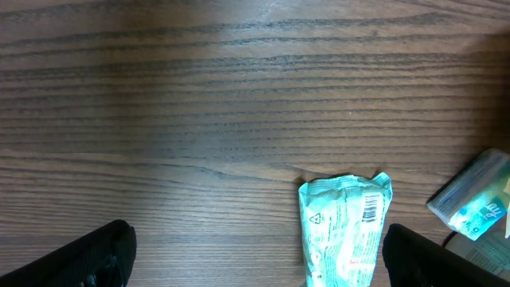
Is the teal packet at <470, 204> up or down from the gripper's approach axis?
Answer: down
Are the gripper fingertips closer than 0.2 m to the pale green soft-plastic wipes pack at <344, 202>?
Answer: yes
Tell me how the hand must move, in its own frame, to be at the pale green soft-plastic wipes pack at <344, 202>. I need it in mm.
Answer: right: 70, down: 56, forward: 90
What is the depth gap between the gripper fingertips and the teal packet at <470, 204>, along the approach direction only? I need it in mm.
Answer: 103
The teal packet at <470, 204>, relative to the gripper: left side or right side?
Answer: right
